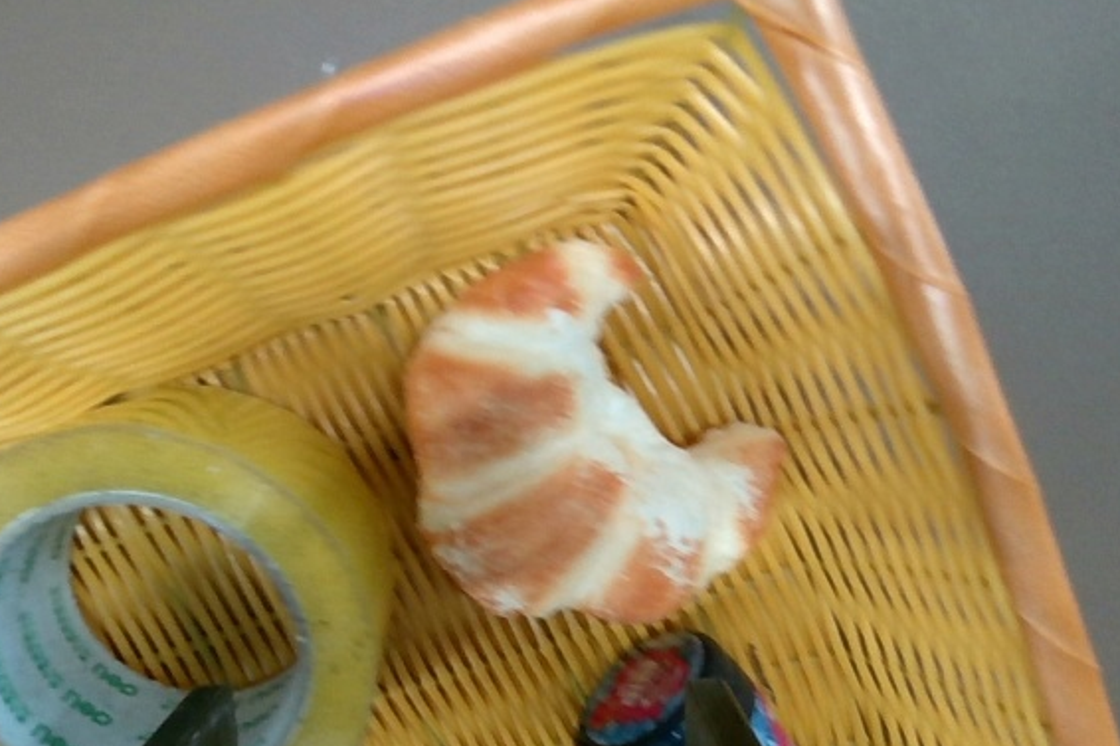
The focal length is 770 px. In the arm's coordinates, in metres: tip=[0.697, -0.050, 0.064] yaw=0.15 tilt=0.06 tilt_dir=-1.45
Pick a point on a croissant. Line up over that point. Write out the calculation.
Croissant: pixel (559, 501)
Where the gripper would land: (475, 574)
Offset right in the picture ≈ 0.023 m
Offset up in the picture ≈ 0.036 m
Picture right, in the arm's axes = (cos(yaw), sin(yaw)) = (cos(0.15), sin(0.15)) = (0.989, 0.149)
Picture up, in the arm's axes = (-sin(yaw), cos(yaw)) = (-0.149, 0.989)
Move = offset right × picture right + offset up × picture up = 0.023 × (0.989, 0.149) + 0.036 × (-0.149, 0.989) = (0.017, 0.039) m
New position = tip + move = (0.697, -0.050) + (0.017, 0.039) = (0.714, -0.011) m
Length of the move = √(0.017² + 0.039²) = 0.043 m
Lined up before the move (within 0.02 m)? 0.043 ≥ 0.02, so no
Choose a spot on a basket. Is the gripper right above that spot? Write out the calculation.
Basket: pixel (274, 258)
Where the gripper would land: (475, 574)
Offset right in the picture ≈ -0.042 m
Offset up in the picture ≈ 0.092 m
Picture right, in the arm's axes = (cos(yaw), sin(yaw)) = (cos(0.15), sin(0.15)) = (0.989, 0.149)
Picture up, in the arm's axes = (-sin(yaw), cos(yaw)) = (-0.149, 0.989)
Move = offset right × picture right + offset up × picture up = -0.042 × (0.989, 0.149) + 0.092 × (-0.149, 0.989) = (-0.055, 0.085) m
New position = tip + move = (0.697, -0.050) + (-0.055, 0.085) = (0.642, 0.035) m
Length of the move = √((-0.055)² + 0.085²) = 0.101 m
Lined up (within 0.02 m)? 0.101 ≥ 0.02, so no
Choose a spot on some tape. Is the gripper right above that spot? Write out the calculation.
Tape: pixel (18, 707)
Where the gripper would land: (475, 574)
Offset right in the picture ≈ -0.113 m
Offset up in the picture ≈ -0.016 m
Picture right, in the arm's axes = (cos(yaw), sin(yaw)) = (cos(0.15), sin(0.15)) = (0.989, 0.149)
Picture up, in the arm's axes = (-sin(yaw), cos(yaw)) = (-0.149, 0.989)
Move = offset right × picture right + offset up × picture up = -0.113 × (0.989, 0.149) + (-0.016) × (-0.149, 0.989) = (-0.109, -0.033) m
New position = tip + move = (0.697, -0.050) + (-0.109, -0.033) = (0.588, -0.083) m
Length of the move = √((-0.109)² + (-0.033)²) = 0.114 m
Lined up (within 0.02 m)? 0.114 ≥ 0.02, so no
